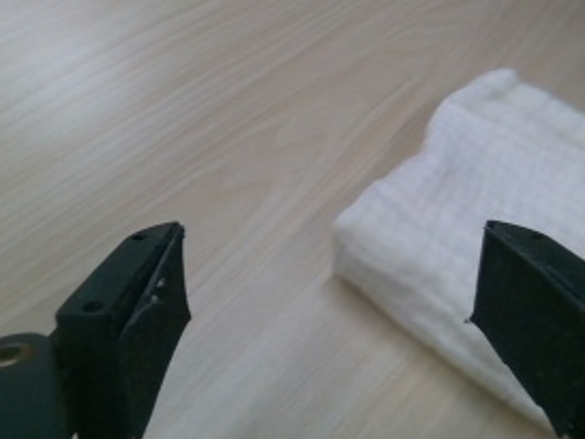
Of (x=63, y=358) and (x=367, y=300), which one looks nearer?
(x=63, y=358)

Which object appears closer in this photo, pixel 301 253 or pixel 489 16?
pixel 301 253

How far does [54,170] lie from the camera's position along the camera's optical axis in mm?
218

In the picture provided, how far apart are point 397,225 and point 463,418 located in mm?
74

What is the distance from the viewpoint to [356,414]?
0.549 ft

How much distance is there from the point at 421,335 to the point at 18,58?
10.13 inches

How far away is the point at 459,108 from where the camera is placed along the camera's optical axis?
219 mm

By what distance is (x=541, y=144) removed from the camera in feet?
0.698

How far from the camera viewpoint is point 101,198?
0.211 meters

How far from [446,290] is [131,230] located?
13.2 centimetres

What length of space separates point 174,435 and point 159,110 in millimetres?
159

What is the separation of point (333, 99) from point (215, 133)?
0.220ft

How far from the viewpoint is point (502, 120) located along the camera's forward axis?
0.712ft

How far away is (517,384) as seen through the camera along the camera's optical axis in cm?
16.6

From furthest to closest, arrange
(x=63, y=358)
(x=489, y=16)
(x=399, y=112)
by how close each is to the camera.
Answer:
(x=489, y=16) > (x=399, y=112) > (x=63, y=358)

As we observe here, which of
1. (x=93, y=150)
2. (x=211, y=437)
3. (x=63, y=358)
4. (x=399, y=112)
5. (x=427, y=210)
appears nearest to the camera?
(x=63, y=358)

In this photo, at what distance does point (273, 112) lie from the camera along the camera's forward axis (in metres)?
0.246

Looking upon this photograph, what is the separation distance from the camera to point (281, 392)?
0.170 m

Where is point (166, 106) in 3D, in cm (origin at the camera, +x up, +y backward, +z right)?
(6.0, -24.5, -6.7)

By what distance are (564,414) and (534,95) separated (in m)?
0.191

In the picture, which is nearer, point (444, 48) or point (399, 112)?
point (399, 112)

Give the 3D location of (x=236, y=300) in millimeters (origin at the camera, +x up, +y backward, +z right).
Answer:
(-33, -188, -23)

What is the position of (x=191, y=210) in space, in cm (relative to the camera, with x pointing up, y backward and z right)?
(0.4, -21.0, -4.6)
